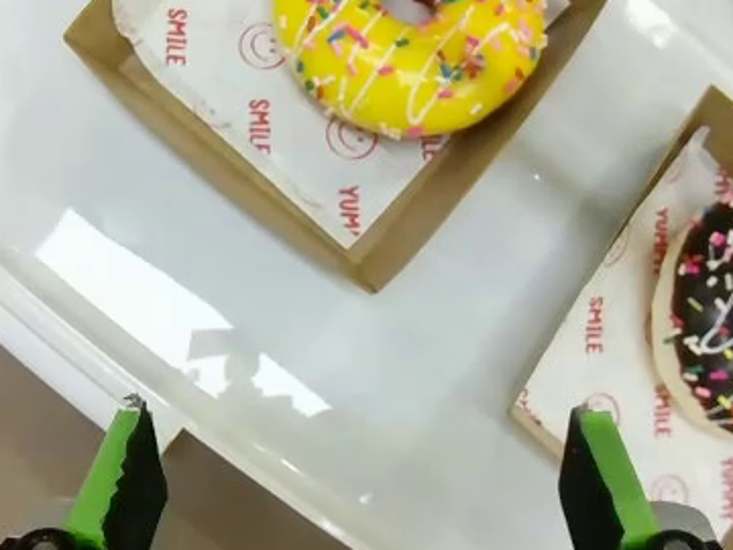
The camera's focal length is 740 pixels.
Q: How distant is pixel (35, 137) from the yellow sprinkled donut at (412, 5)? Use cm. Answer in a sentence.
A: It comes to 14.1 centimetres.
Q: Say how far pixel (440, 66) is from pixel (351, 86). Use cm. Tell me briefly.
A: Around 2.9 centimetres, point to point.
Q: What is the direct line distance between pixel (286, 351) and pixel (642, 221)? Use cm. Tell me briefly.
A: About 13.4 centimetres.
Q: Let me know the depth of the yellow sprinkled donut at (412, 5). Use cm. Tell me briefly.
A: About 25.0 centimetres.
Q: depth from camera for pixel (286, 351)
Use cm. Answer in a sentence.
A: It's about 24.3 centimetres away.
Q: Report the depth value at pixel (440, 66). Use cm. Tell me briefly.
A: Somewhere near 22.5 centimetres.
